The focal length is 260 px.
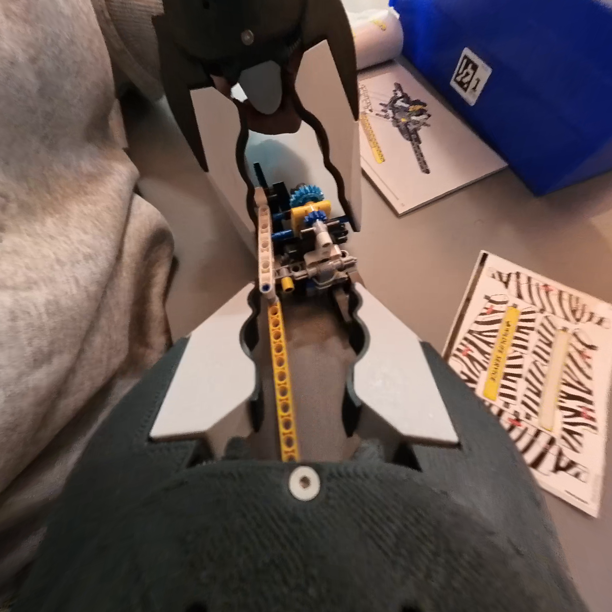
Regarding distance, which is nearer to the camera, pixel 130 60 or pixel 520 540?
pixel 520 540

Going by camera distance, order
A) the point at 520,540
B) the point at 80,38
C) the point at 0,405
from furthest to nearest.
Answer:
1. the point at 80,38
2. the point at 0,405
3. the point at 520,540

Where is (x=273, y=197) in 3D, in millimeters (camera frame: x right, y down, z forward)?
(-23, -75, 179)

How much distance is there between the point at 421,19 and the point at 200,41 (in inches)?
10.92

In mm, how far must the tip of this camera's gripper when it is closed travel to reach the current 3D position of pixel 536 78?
245

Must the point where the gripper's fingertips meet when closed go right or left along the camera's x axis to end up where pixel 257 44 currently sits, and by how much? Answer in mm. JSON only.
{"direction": "left", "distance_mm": 25}

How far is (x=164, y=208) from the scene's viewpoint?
0.223 m

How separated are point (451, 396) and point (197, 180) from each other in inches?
10.15

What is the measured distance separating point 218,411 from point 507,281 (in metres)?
0.231

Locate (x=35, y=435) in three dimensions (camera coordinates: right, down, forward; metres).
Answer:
(-0.119, 0.057, 0.113)

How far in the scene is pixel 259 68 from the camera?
0.159 m

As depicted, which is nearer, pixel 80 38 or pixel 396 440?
pixel 396 440

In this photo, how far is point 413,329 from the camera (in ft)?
0.614

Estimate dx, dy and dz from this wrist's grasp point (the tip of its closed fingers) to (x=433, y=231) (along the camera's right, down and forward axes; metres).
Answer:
(0.109, -0.049, 0.067)

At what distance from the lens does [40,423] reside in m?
0.116

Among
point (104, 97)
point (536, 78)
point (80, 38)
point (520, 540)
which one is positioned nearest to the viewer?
point (520, 540)

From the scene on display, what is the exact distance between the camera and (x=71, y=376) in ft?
0.420

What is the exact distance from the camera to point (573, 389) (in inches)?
6.83

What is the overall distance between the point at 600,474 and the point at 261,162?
1.106 ft

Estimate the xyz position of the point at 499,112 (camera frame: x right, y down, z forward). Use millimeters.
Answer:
(177, -177, 235)

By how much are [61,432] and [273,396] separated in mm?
115

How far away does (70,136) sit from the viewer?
0.155 m

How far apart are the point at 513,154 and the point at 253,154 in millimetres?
243

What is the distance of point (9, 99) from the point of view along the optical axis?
0.120 metres

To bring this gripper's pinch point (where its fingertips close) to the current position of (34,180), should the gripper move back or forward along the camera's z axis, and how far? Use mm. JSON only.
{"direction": "back", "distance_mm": 19}

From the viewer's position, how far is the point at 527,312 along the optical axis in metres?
0.193

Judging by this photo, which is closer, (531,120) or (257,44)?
(257,44)
